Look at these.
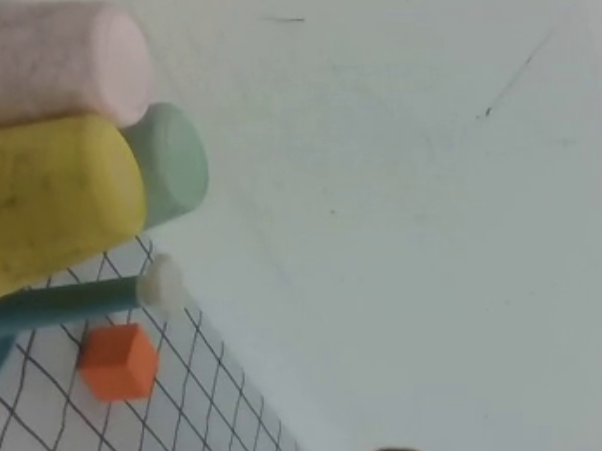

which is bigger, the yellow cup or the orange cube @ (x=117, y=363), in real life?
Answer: yellow cup
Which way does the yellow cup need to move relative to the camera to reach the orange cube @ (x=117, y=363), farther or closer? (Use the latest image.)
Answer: farther
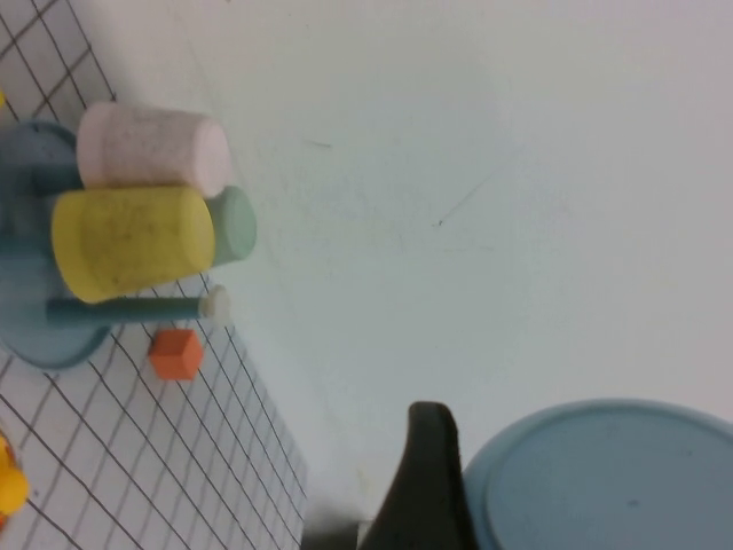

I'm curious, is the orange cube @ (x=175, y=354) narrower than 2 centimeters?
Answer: No.
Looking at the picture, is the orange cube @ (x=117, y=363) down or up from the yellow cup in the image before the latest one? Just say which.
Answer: down
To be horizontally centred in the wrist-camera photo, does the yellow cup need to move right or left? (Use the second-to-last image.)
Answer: right
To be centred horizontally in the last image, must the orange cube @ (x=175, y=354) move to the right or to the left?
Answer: right
